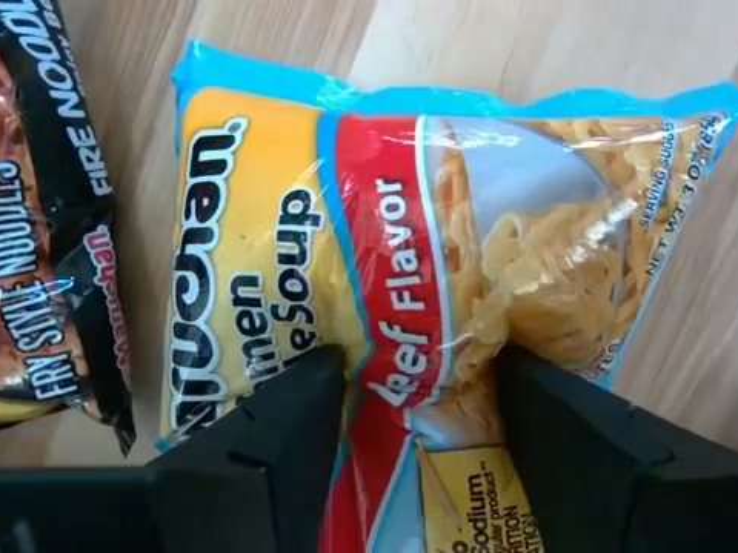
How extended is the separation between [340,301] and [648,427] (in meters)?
0.051

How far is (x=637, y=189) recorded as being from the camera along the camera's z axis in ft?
0.275

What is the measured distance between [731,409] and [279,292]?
11.1 cm

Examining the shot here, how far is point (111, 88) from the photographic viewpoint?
0.113 metres

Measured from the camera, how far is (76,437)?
0.432 feet

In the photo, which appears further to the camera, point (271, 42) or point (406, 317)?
point (271, 42)

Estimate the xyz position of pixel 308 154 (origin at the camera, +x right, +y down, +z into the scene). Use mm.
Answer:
(-11, -21, 86)

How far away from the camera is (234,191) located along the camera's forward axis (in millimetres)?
88

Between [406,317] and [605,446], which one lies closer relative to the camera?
[605,446]

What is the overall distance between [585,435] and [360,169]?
0.054 m

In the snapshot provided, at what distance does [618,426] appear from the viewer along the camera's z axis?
0.068 metres

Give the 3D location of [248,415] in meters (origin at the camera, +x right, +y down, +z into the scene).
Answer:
(-0.017, 0.020, 0.071)

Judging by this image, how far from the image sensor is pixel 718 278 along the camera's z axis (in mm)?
112

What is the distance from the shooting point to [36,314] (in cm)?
10.0

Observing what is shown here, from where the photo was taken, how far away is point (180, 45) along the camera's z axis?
110 mm

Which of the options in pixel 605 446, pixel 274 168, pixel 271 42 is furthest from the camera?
pixel 271 42

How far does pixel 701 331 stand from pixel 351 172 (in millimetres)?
91
